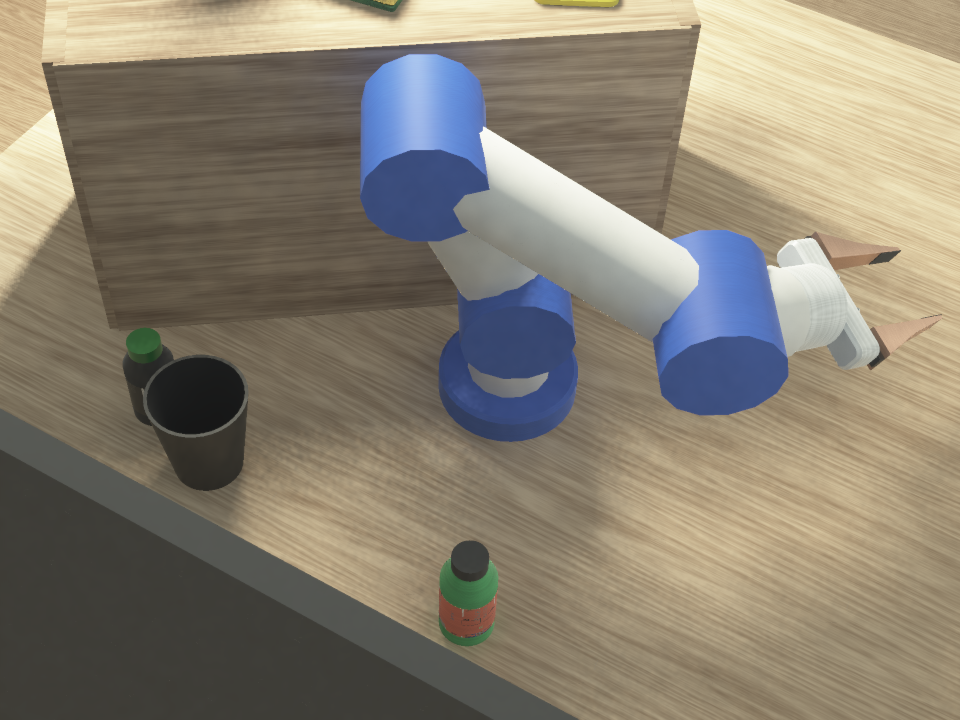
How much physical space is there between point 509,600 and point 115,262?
1.554ft

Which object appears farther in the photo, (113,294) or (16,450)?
(113,294)

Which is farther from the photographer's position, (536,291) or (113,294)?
(113,294)

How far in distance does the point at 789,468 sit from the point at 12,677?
0.69 meters

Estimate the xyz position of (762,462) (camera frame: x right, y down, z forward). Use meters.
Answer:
(0.259, 0.094, 1.328)

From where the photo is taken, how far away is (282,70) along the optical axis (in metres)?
1.18

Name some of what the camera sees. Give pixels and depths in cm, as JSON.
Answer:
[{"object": "bottle", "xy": [468, 594], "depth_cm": 114.1}]

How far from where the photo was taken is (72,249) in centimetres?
146.4

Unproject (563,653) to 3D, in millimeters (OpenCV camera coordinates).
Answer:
(69, 243, 1200)

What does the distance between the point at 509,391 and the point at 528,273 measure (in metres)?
0.14

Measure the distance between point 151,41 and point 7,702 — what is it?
0.53 m

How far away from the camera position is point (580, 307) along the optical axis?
143.8 cm

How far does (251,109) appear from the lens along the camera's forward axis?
120.6 centimetres

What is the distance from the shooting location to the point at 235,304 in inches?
54.81

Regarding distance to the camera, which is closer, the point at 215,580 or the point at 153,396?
the point at 215,580

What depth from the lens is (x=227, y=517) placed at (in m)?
1.27

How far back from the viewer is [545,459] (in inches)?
52.05

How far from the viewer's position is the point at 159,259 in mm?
1330
